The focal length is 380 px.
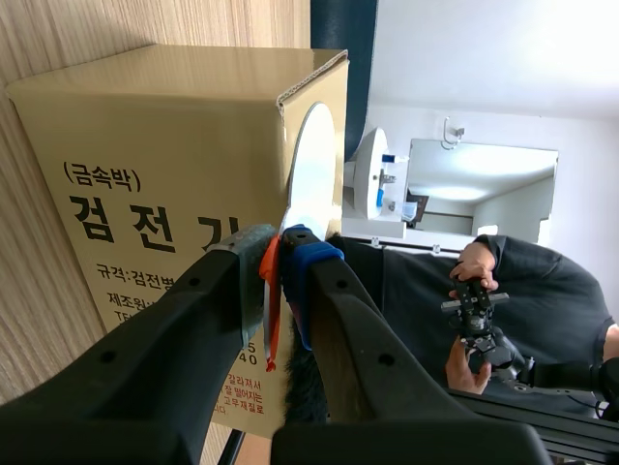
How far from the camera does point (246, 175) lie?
0.390 ft

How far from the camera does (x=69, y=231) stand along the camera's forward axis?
15.8 centimetres

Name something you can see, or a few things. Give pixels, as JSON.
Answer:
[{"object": "person", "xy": [469, 366]}]

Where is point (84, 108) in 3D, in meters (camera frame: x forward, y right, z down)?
(0.122, -0.076, -0.039)

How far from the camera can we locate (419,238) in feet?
8.559

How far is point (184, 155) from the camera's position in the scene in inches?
4.76

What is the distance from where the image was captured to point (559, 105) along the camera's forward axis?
217.2cm

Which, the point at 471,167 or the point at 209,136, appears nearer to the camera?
the point at 209,136

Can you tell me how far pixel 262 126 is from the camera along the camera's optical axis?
109 mm

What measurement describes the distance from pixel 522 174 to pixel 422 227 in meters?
0.815

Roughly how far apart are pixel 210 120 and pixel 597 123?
2.824 metres

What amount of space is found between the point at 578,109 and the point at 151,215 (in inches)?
105.76

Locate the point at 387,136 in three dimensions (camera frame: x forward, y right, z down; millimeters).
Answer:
(2612, 495, -645)

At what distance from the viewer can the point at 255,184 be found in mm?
120

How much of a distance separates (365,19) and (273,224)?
521mm

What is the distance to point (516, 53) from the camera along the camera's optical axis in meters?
1.784

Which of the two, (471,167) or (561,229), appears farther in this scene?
(471,167)

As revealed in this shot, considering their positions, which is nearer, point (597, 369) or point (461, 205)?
point (597, 369)
